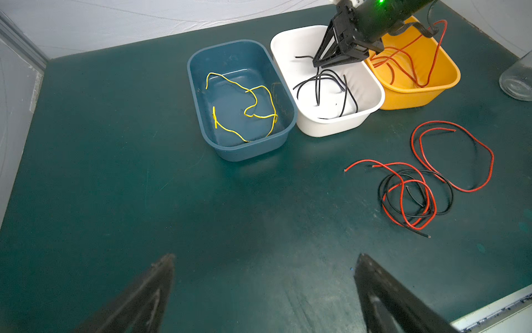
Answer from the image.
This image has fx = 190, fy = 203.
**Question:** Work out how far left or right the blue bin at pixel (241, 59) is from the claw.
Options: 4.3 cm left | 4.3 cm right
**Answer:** 4.3 cm left

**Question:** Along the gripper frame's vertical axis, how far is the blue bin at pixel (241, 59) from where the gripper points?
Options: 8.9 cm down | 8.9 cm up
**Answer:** 8.9 cm up

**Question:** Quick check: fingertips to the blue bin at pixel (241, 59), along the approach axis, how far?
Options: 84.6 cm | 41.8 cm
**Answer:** 41.8 cm

